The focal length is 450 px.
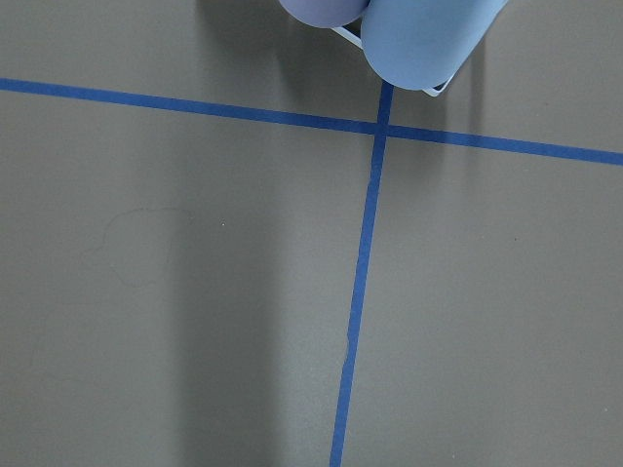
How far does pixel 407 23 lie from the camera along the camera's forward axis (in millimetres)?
258

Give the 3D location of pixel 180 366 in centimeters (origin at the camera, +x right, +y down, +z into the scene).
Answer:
(-11.6, 11.8, 40.1)

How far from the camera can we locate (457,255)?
385 mm

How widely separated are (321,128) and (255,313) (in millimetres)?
170

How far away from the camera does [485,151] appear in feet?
1.239

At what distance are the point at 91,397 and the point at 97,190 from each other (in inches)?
7.35

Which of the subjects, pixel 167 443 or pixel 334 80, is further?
pixel 167 443

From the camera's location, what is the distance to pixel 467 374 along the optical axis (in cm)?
39.2

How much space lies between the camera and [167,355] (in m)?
0.401

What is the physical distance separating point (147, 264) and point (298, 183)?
0.495 feet

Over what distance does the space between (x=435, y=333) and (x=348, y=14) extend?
0.265m

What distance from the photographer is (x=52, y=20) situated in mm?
384

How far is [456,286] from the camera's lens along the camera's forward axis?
0.387 meters

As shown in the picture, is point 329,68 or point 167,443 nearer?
point 329,68

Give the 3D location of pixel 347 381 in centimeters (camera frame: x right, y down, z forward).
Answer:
(3.2, 13.1, 39.7)

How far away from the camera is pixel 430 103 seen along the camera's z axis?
0.377m

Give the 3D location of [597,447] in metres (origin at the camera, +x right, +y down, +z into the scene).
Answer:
(0.250, 0.187, 0.392)

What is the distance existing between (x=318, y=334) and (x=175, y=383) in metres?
0.135

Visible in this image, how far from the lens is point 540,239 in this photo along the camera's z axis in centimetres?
38.1

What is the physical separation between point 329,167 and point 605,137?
232mm
